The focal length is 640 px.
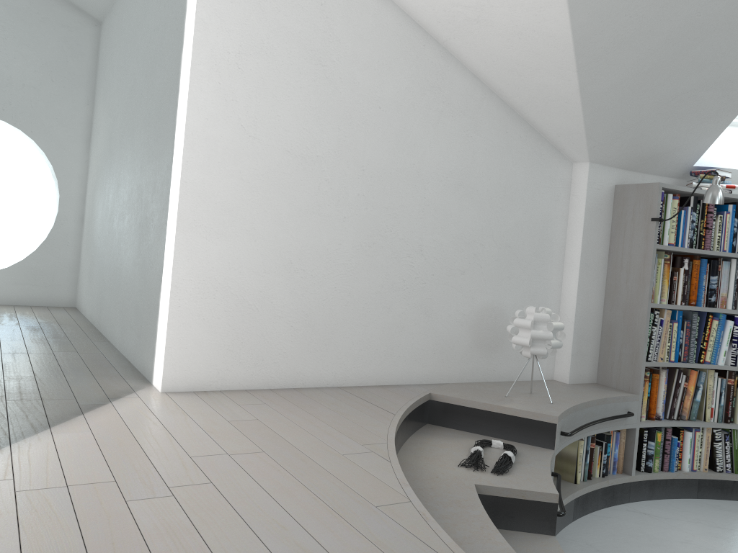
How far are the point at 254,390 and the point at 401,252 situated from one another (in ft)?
3.69

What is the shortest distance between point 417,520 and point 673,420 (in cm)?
314

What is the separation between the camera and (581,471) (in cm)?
389

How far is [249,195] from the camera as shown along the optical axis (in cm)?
317

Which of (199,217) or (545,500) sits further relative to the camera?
(199,217)

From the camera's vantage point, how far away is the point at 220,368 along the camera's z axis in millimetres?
3138

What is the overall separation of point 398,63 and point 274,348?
1.71m

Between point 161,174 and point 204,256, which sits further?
point 161,174

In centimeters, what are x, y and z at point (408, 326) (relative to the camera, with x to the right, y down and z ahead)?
(23, 40, 370)

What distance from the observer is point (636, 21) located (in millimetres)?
3152

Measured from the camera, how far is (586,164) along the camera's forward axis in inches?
167

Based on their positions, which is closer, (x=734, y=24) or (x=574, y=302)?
(x=734, y=24)

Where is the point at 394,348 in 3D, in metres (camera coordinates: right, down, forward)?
(0.15, 0.52, 3.66)

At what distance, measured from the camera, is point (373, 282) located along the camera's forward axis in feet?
11.7

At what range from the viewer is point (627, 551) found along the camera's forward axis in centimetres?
334

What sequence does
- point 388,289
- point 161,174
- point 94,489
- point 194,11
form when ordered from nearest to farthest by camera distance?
1. point 94,489
2. point 194,11
3. point 161,174
4. point 388,289

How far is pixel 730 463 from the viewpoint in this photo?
433 centimetres

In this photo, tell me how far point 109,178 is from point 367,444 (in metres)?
3.28

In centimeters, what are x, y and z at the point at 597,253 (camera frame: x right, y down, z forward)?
(154, -2, 431)

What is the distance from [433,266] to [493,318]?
1.91 feet

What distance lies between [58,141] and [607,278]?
15.6 ft

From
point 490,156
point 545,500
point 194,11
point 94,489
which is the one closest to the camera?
point 94,489

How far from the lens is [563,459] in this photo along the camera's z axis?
388cm
